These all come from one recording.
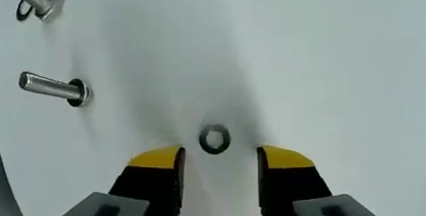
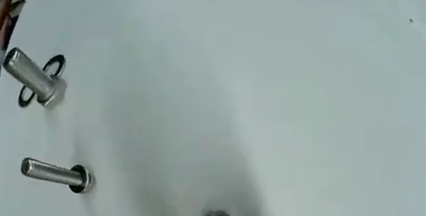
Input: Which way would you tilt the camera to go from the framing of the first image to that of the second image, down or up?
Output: up
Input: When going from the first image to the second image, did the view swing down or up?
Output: up
